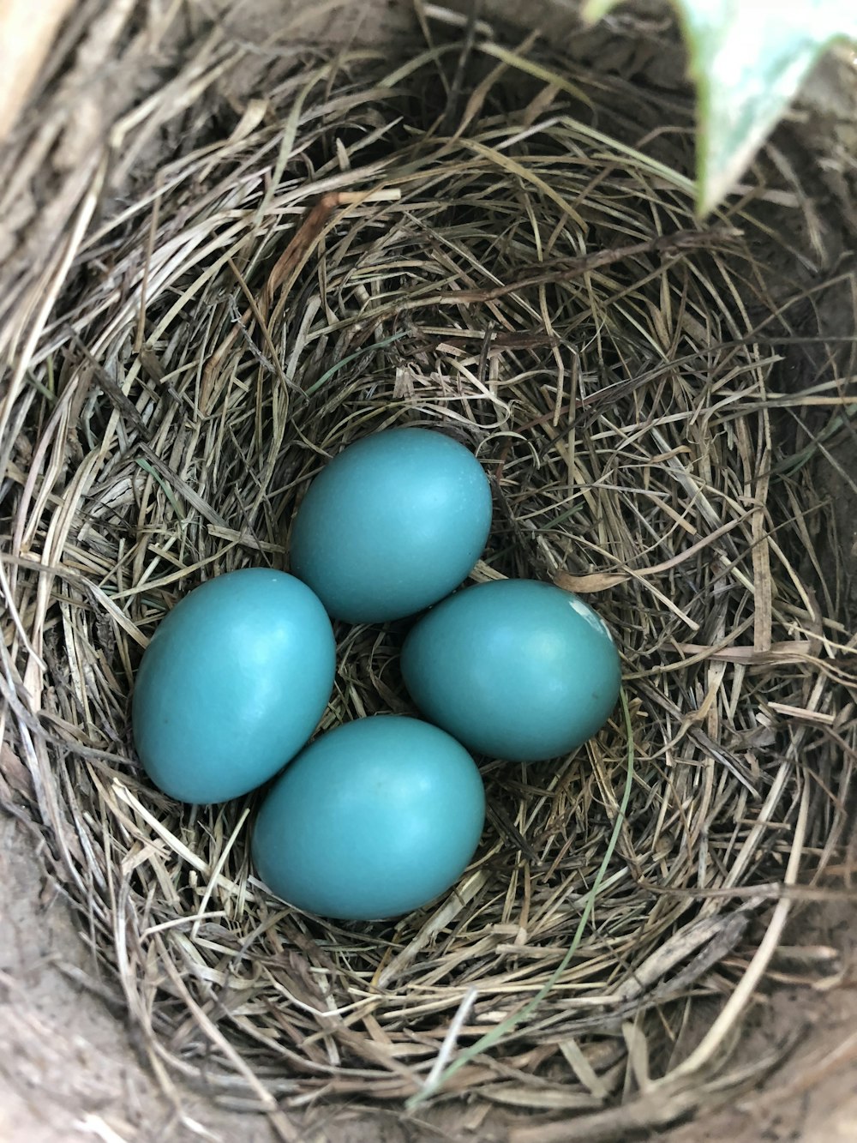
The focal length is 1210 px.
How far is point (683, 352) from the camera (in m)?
0.152
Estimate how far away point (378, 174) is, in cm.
14.6
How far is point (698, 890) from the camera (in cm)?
13.6
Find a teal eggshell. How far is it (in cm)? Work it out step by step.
Position in the image: (232, 685)
Endpoints: (168, 792), (294, 577)
Size in pixels = sqrt((294 - 168)**2 + (792 - 577)**2) = 249 px
Real size ~ 2.8 cm
Depth = focal length * real size / size in pixels = 1210 * 2.8 / 249 = 13.6 cm
